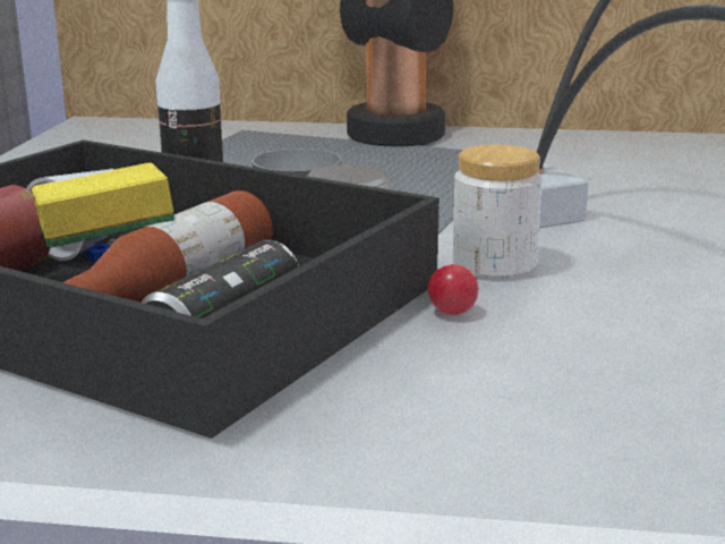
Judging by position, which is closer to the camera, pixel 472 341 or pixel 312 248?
pixel 472 341

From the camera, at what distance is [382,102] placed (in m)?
1.321

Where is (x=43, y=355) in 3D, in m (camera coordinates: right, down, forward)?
(-0.213, 0.056, 0.693)

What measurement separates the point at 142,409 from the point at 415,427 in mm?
173

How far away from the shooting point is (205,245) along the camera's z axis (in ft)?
2.727

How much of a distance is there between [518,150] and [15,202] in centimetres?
42.6

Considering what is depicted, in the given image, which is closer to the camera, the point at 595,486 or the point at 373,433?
the point at 595,486

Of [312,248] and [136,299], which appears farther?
[312,248]

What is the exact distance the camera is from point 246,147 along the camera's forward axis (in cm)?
131.2

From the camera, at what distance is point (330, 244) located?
0.909 meters

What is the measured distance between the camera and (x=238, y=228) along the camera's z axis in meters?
0.866

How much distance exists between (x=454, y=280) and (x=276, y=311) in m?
0.178

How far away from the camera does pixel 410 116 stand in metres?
1.319

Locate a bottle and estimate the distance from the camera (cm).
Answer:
(178,247), 80.8 cm

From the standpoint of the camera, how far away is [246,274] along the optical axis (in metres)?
0.754

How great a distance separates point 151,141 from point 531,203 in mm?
656

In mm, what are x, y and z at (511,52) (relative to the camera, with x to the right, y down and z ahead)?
(199, -292, 1383)

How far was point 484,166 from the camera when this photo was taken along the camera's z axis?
33.57 inches

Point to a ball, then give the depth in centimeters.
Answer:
(453, 289), 79.2 centimeters

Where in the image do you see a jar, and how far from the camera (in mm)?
(496, 211), 860 mm

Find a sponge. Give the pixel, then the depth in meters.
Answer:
(102, 204), 0.805 meters
